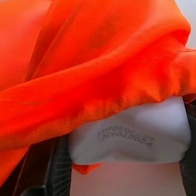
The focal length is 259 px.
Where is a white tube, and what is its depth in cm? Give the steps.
Location: (129, 133)
Opposite edges: (69, 154), (189, 126)
Size in the image = sqrt((189 - 69)**2 + (154 - 126)**2) = 123 px
True size ~ 3.6 cm
Distance from the camera = focal length * true size / size in the image = 259 * 3.6 / 123 = 7.6 cm
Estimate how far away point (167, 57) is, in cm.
7.2
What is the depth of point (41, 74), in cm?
7.5
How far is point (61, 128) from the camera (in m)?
0.065
